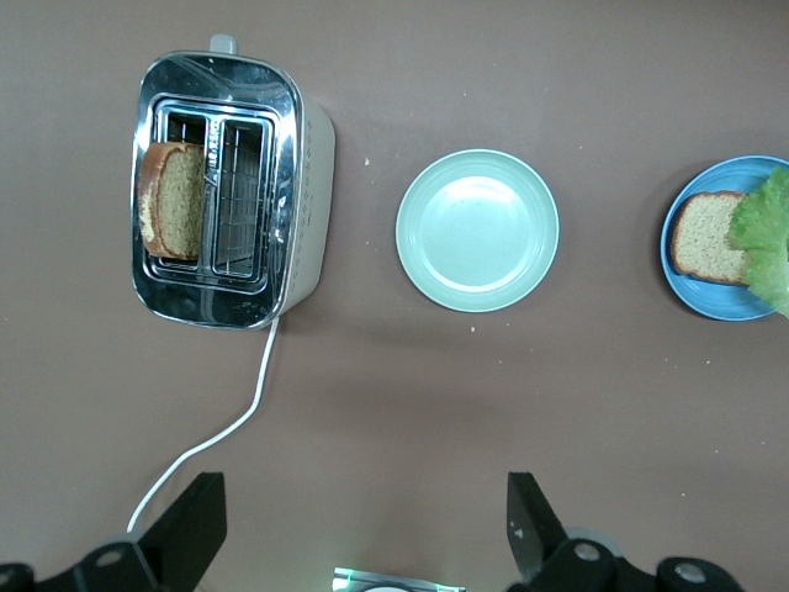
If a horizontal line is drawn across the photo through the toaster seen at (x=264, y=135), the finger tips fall below it.
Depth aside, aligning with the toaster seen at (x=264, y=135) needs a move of 11 centimetres to the left and 19 centimetres up.
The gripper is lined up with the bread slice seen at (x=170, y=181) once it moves 19 centimetres to the left and 14 centimetres up.
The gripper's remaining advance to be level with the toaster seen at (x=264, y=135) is 27 centimetres.
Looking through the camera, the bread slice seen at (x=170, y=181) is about 41 centimetres away.
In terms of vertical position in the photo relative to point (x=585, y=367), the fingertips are further down.
